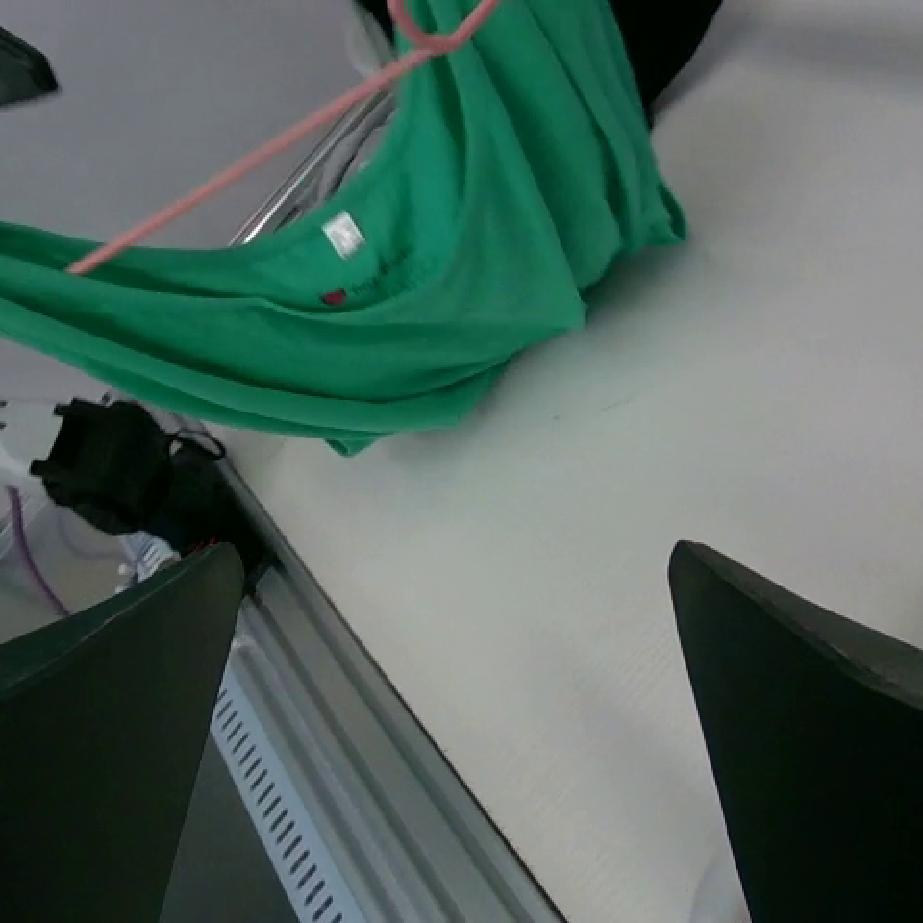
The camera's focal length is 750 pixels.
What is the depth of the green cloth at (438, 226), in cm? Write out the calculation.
Actual size ~ 31.7 cm
Opposite edges: (66, 362), (650, 150)
Size in the image = sqrt((650 - 66)**2 + (362 - 150)**2) = 621 px
Distance from the camera = focal length * actual size / size in the image = 750 * 31.7 / 621 = 38.3 cm
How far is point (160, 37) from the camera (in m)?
0.688
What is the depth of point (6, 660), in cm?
8.8
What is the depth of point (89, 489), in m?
0.521
